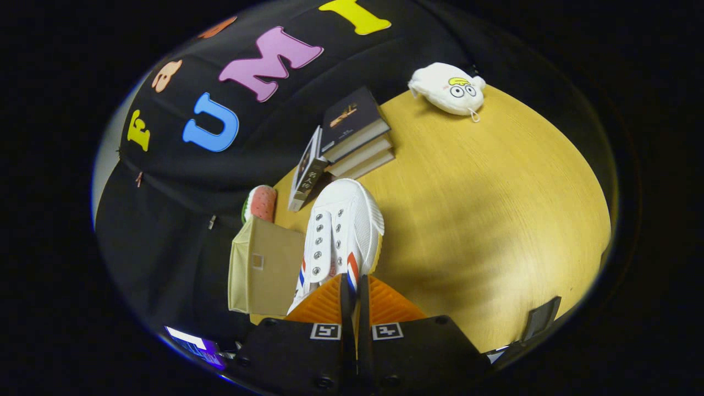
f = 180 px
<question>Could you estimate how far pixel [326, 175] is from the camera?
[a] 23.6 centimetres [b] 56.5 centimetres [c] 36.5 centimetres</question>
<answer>b</answer>
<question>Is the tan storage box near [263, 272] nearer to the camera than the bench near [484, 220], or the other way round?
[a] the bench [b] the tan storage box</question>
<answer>a</answer>
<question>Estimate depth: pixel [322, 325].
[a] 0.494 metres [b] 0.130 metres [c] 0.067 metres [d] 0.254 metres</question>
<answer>c</answer>
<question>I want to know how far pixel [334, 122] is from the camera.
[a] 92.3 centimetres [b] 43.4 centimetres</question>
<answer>b</answer>
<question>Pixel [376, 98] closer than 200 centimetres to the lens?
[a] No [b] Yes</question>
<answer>b</answer>
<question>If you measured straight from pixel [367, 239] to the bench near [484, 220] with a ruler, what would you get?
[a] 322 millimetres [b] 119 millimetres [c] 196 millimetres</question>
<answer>c</answer>
